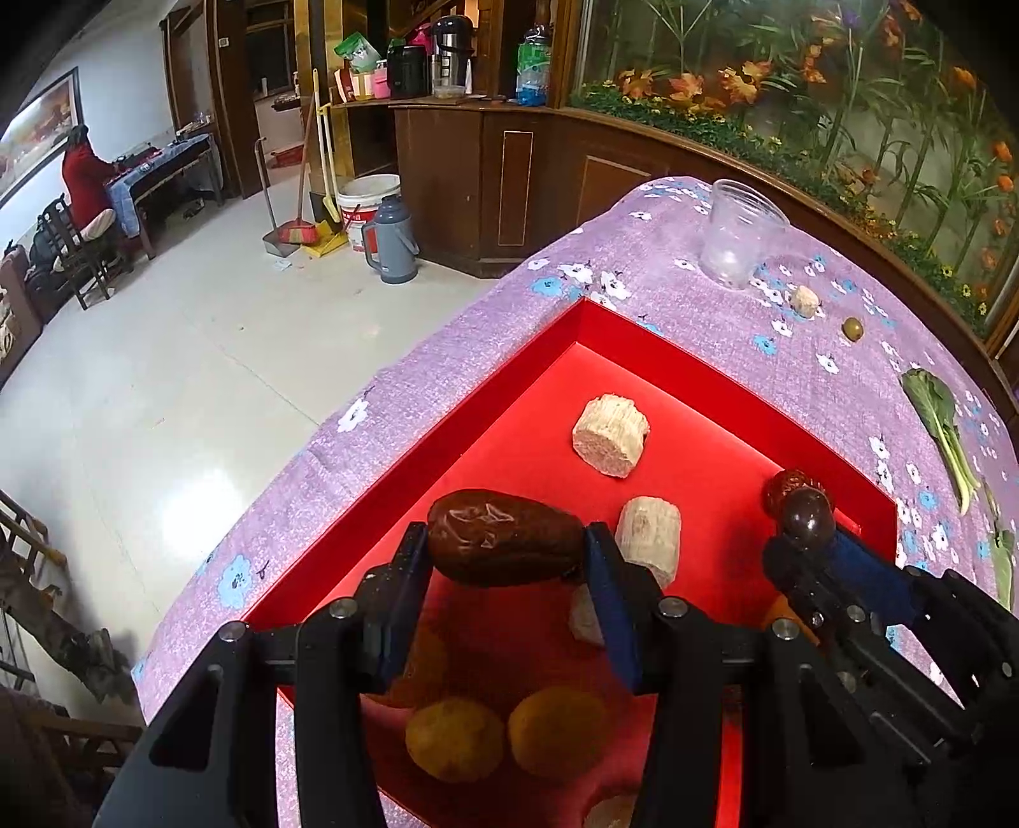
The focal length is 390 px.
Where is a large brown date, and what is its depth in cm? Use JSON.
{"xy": [486, 539], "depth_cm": 10.2}
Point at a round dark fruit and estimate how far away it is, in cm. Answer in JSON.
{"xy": [808, 521], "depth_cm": 10.4}
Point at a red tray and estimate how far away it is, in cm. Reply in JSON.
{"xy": [716, 441], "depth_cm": 19.8}
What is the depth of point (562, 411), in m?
0.203
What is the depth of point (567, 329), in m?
0.214
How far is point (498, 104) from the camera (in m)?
0.988
